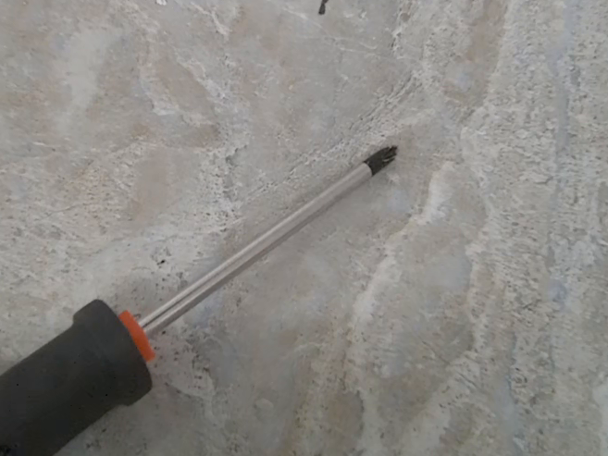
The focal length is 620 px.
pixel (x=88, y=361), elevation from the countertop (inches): 0.8
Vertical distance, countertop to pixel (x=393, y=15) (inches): 0.0
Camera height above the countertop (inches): 6.5
